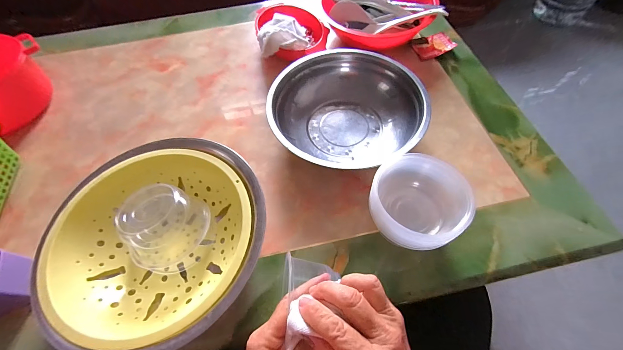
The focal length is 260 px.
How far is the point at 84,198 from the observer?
369mm

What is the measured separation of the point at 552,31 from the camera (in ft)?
4.64

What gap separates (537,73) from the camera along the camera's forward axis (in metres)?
1.56

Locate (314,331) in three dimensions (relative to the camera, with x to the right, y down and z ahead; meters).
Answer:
(0.003, 0.129, 0.216)

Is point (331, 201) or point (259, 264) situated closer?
point (259, 264)

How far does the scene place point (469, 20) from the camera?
1.39 meters

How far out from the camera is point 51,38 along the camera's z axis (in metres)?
0.67

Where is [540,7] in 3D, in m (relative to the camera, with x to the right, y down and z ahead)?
(1.214, -0.885, 1.387)

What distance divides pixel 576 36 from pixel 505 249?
170.5 centimetres

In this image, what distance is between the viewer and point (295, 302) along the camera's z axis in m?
0.24

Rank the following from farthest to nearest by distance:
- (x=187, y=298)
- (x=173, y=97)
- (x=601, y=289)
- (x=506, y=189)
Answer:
1. (x=601, y=289)
2. (x=173, y=97)
3. (x=506, y=189)
4. (x=187, y=298)

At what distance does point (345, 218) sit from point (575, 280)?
1.17 metres

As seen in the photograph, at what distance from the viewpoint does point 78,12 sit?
1.00 metres

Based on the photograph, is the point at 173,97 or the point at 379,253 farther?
the point at 173,97

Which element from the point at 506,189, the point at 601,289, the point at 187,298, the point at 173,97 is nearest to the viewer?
the point at 187,298

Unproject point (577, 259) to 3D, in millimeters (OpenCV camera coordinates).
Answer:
(374, 119, 368)

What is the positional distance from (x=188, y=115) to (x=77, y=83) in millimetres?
291

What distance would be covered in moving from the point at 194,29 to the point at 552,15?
1770 mm

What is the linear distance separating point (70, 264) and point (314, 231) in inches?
12.86

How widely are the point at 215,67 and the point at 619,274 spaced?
1.54 metres

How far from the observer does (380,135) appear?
46.9 cm

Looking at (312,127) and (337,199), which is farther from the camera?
(312,127)

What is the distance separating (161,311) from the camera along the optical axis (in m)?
0.34
